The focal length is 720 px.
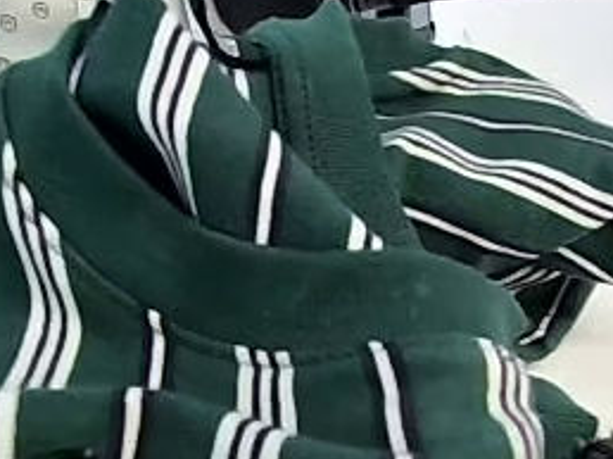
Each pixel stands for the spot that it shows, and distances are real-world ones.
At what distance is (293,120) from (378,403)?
0.07 m

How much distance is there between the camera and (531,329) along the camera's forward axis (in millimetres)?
213

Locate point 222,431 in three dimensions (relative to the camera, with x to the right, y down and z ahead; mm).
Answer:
(-12, 27, 96)

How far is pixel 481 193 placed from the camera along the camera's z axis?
0.18 m

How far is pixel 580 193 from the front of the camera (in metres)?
0.18

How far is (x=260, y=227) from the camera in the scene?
12.9 cm

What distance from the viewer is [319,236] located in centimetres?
12.9

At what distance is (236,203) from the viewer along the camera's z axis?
0.13 m

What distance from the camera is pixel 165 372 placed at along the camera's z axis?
0.391 feet

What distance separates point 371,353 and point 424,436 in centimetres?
1.9

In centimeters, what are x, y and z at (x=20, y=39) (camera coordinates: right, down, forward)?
(-10.1, -6.5, 28.5)

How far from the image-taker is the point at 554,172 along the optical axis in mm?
184

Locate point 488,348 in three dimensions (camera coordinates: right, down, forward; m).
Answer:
(0.028, 0.018, 0.110)

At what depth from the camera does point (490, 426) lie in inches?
3.86
